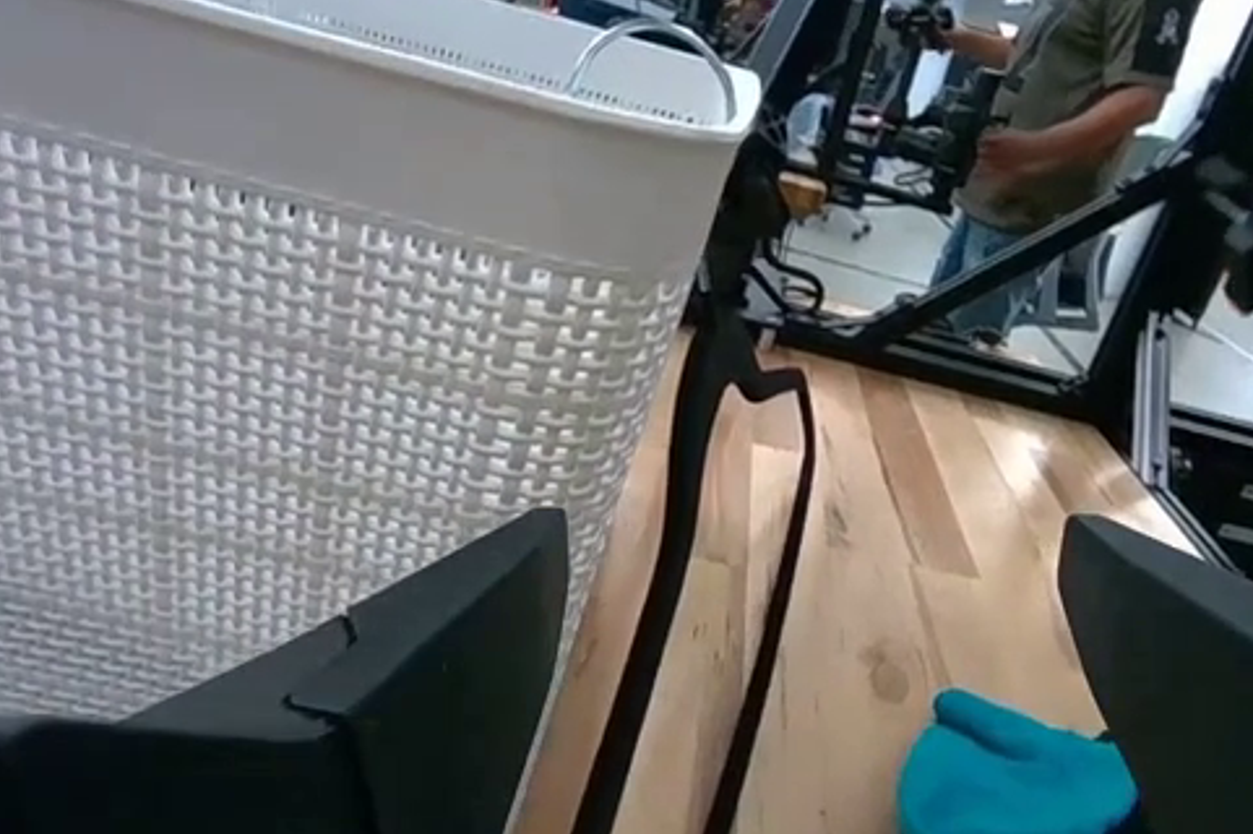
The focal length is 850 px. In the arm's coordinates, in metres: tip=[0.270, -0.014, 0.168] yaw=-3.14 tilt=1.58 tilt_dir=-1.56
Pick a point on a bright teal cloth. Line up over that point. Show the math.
Bright teal cloth: pixel (1022, 783)
Spot straight below the gripper: below the picture
Offset right in the picture ≈ 0.151 m
Offset up in the picture ≈ 0.175 m
Picture right, in the arm's axes = (cos(yaw), sin(yaw)) = (cos(-3.14), sin(-3.14)) = (-1.000, -0.002)
Picture up, in the arm's axes = (-sin(yaw), cos(yaw)) = (0.002, -1.000)
Move = offset right × picture right + offset up × picture up = 0.151 × (-1.000, -0.002) + 0.175 × (0.002, -1.000) = (-0.151, -0.175) m
Target = tip + move = (0.270, -0.014) + (-0.151, -0.175) = (0.119, -0.189) m
Length of the move = √((-0.151)² + (-0.175)²) = 0.231 m
Lined up before moving (within 0.02 m)? 0.231 ≥ 0.02, so no
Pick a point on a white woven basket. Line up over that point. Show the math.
White woven basket: pixel (240, 389)
Spot straight below the gripper: below the picture
Offset right in the picture ≈ -0.103 m
Offset up in the picture ≈ 0.054 m
Picture right, in the arm's axes = (cos(yaw), sin(yaw)) = (cos(-3.14), sin(-3.14)) = (-1.000, -0.002)
Picture up, in the arm's axes = (-sin(yaw), cos(yaw)) = (0.002, -1.000)
Move = offset right × picture right + offset up × picture up = -0.103 × (-1.000, -0.002) + 0.054 × (0.002, -1.000) = (0.103, -0.054) m
Target = tip + move = (0.270, -0.014) + (0.103, -0.054) = (0.373, -0.068) m
Length of the move = √(0.103² + (-0.054)²) = 0.116 m
Lined up before moving (within 0.02 m)? 0.116 ≥ 0.02, so no
